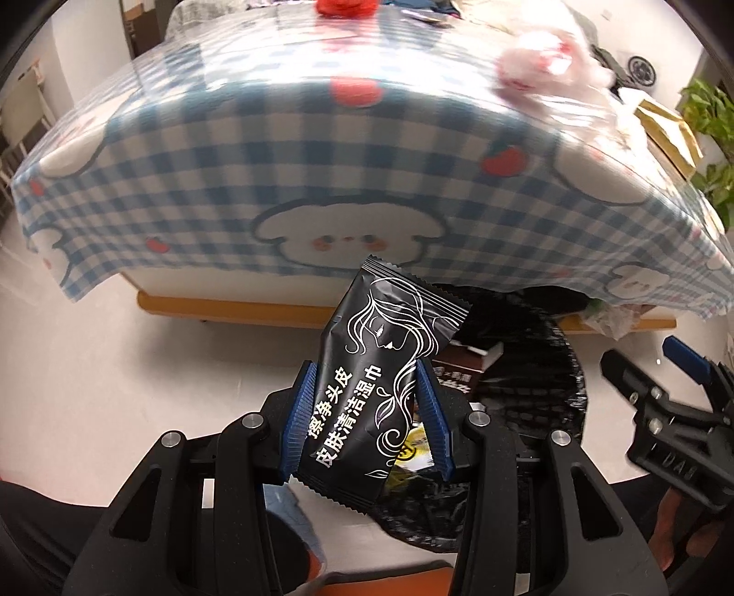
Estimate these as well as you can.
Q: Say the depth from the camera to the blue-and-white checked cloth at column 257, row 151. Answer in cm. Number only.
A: 11.6
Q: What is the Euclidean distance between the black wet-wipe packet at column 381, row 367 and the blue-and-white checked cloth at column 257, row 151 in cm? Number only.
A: 11.7
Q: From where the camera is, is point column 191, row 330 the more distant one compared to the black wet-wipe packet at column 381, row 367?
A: yes
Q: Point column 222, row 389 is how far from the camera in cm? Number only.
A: 46.3
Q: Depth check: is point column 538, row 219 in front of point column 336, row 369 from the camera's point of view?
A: no
